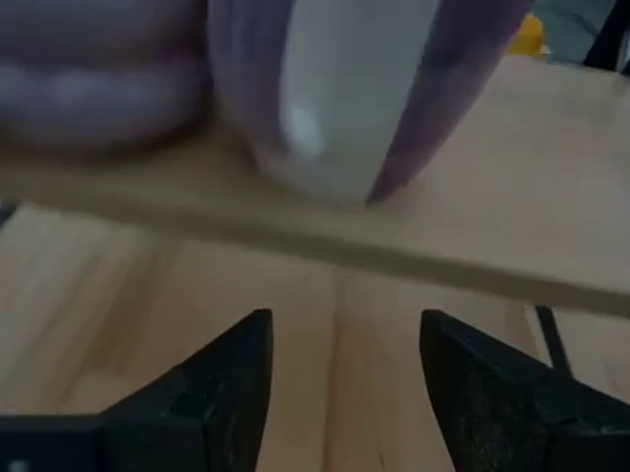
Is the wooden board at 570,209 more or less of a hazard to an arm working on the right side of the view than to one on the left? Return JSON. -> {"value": "more"}
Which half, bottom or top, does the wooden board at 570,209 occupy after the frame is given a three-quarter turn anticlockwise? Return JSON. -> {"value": "bottom"}
